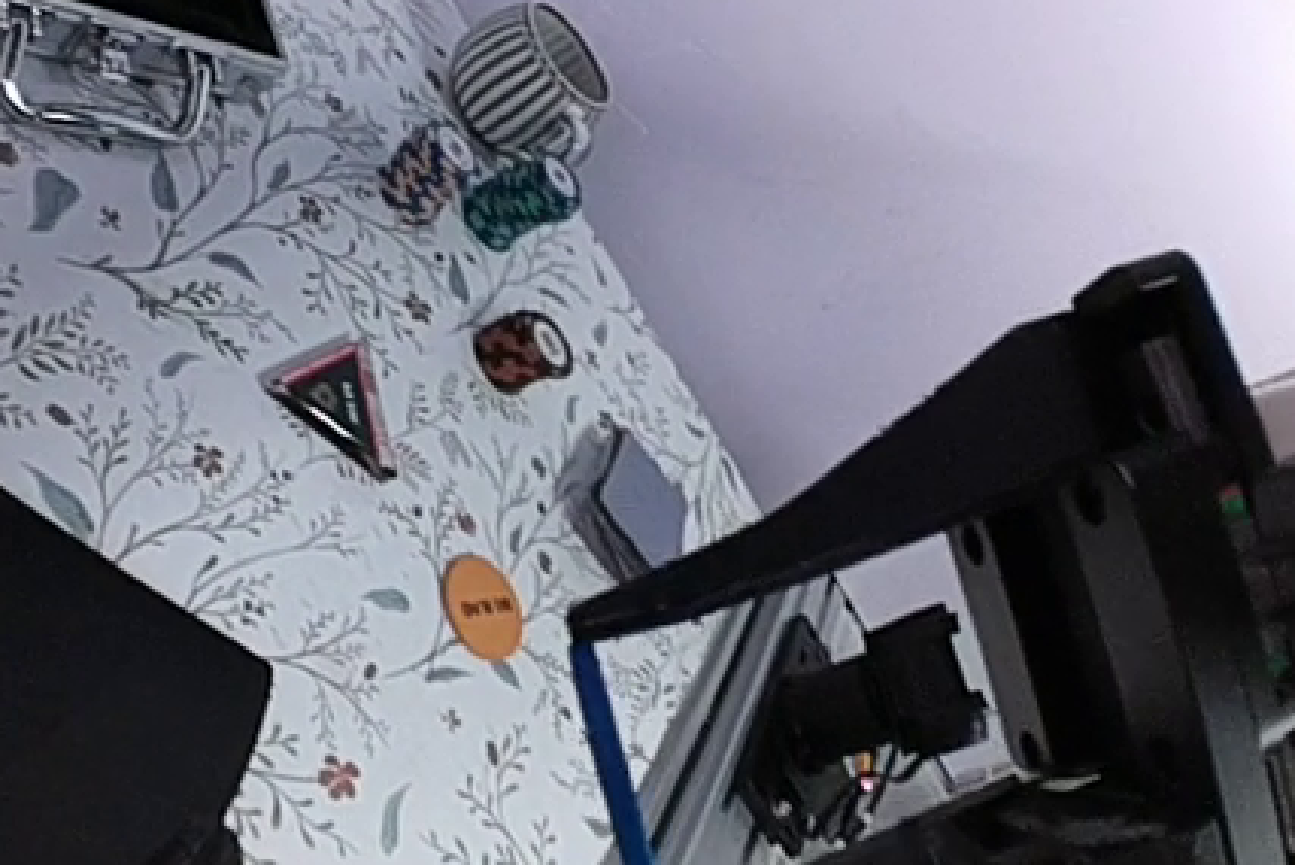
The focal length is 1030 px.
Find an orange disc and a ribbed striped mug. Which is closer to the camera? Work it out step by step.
Orange disc: pixel (480, 596), depth: about 44.7 cm
Ribbed striped mug: pixel (526, 77), depth: about 62.0 cm
Compare the depths: 44.7 < 62.0
Answer: orange disc
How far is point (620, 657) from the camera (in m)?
0.516
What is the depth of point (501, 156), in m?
0.673
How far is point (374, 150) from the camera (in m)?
0.555
